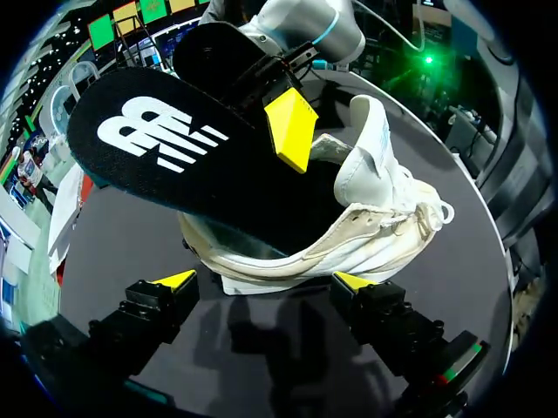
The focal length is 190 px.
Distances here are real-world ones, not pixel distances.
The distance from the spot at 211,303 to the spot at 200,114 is 18.5 centimetres.
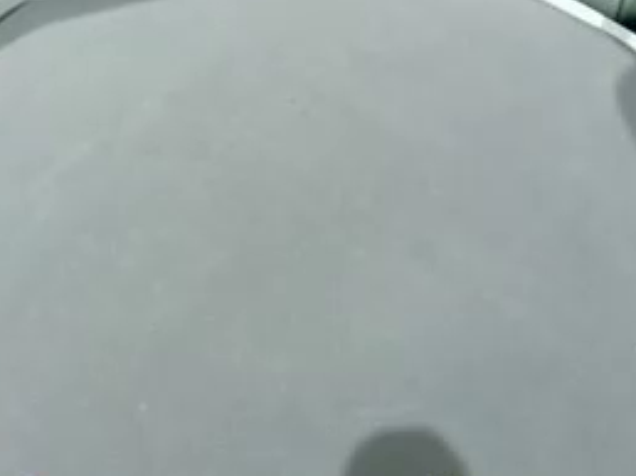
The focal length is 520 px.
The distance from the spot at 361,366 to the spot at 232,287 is 10.3 centimetres.
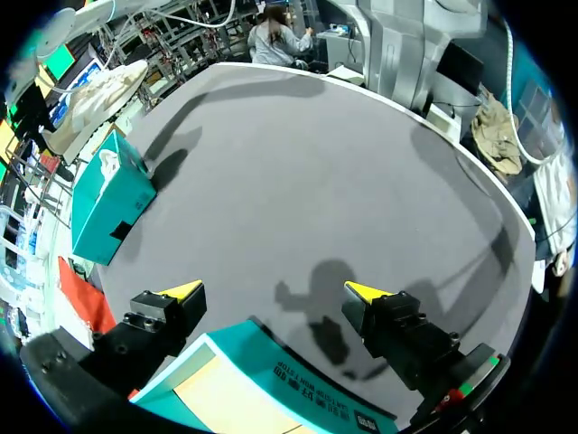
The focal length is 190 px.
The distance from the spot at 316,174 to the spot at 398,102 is 65.5 centimetres.
